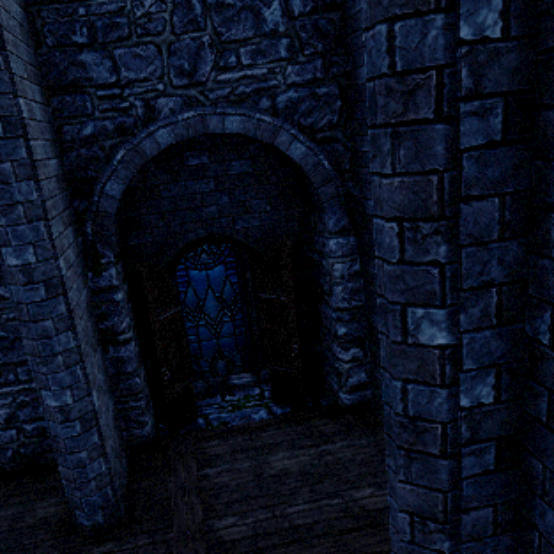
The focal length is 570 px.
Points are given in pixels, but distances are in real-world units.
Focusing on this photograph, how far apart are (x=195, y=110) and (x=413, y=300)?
207 inches

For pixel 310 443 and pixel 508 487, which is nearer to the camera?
pixel 508 487

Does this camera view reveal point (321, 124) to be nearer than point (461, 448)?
No

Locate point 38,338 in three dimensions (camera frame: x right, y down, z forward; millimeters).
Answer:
(-2379, 641, 5534)

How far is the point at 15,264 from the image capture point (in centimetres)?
535

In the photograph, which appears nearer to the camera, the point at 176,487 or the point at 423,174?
the point at 423,174

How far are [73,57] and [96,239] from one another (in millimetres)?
2075

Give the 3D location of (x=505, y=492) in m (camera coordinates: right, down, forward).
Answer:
(1.12, 1.07, 2.70)

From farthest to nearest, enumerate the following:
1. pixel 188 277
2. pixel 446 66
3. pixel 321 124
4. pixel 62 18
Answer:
pixel 188 277, pixel 321 124, pixel 62 18, pixel 446 66

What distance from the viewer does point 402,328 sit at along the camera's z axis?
2.56 meters

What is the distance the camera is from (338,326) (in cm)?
793

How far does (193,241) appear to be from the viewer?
8.19m

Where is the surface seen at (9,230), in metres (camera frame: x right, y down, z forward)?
(-2.49, -0.40, 5.29)

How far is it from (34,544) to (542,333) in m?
6.03

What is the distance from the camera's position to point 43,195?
18.1 ft

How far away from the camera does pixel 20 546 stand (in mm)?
6067

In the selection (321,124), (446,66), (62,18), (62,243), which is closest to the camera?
(446,66)

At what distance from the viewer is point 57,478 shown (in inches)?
290

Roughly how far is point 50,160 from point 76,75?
1.24 m

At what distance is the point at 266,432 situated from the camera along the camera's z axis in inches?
314

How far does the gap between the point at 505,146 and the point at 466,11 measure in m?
0.51

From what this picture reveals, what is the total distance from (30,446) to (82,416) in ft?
7.80

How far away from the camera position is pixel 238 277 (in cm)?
1077
